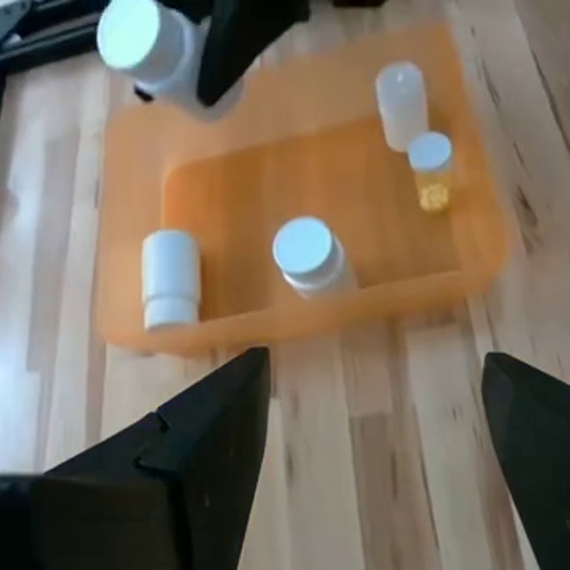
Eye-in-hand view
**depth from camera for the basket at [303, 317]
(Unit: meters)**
0.324m

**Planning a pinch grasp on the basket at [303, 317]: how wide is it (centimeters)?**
25.6cm

